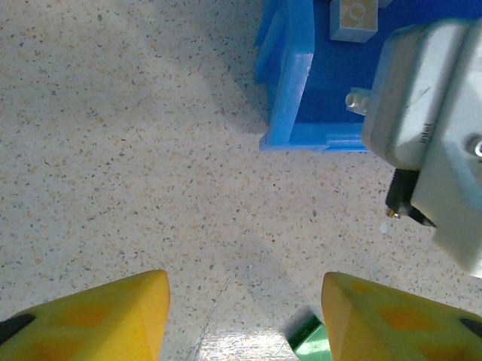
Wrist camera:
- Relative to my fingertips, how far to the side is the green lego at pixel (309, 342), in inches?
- 2.0 in to the right, approximately.
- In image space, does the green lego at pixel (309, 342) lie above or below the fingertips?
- The green lego at pixel (309, 342) appears below the fingertips in the camera image.
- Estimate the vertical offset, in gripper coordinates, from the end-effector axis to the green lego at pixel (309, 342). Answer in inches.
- It's 5.6 in down in the gripper's frame.
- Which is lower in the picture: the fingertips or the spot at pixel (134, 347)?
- The spot at pixel (134, 347) is lower in the picture.
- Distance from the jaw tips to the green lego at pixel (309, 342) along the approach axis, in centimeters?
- Something like 7.8 cm.
